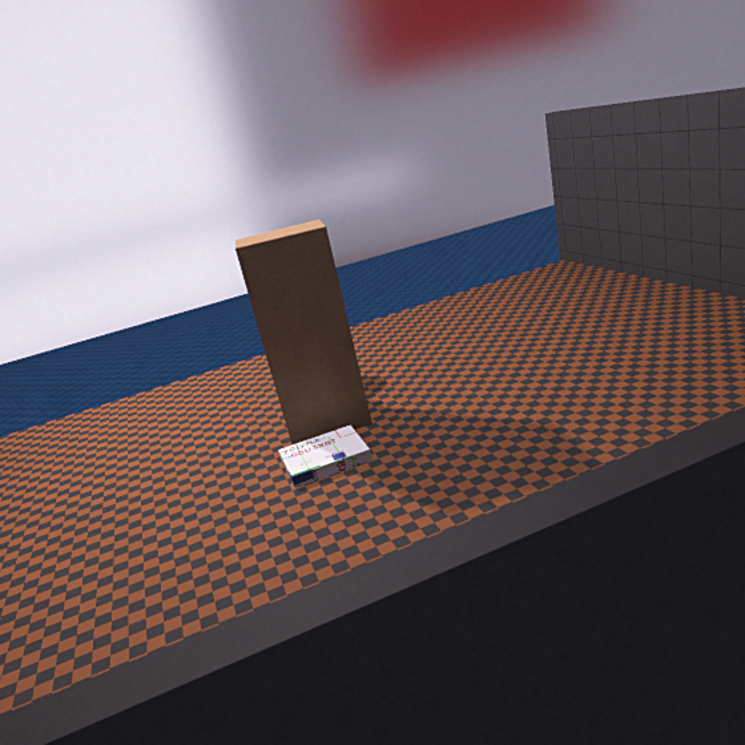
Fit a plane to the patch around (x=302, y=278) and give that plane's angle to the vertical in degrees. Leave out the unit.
0
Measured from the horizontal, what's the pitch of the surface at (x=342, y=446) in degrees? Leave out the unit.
0
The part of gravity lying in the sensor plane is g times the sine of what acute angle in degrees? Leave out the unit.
69
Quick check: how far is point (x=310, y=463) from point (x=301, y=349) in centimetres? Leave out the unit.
13.8
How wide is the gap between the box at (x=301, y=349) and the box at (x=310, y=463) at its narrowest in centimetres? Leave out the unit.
1.5
